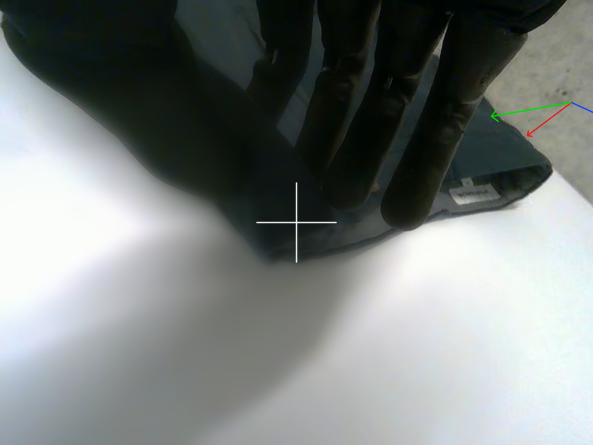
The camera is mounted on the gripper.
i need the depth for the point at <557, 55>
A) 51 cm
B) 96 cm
A) 51 cm
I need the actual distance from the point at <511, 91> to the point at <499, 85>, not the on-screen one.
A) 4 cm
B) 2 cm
B) 2 cm
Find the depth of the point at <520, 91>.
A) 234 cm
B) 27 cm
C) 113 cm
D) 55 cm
D) 55 cm
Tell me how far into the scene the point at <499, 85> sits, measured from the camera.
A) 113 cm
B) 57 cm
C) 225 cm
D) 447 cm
B) 57 cm
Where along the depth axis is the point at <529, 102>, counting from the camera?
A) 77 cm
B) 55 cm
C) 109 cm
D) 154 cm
B) 55 cm
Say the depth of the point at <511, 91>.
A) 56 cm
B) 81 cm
A) 56 cm
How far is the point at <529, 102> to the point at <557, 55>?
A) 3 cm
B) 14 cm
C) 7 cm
C) 7 cm
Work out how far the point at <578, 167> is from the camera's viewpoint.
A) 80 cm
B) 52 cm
B) 52 cm
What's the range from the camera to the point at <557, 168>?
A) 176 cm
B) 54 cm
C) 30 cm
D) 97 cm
B) 54 cm
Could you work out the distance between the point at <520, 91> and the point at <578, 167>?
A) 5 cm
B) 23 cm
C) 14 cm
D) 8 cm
C) 14 cm
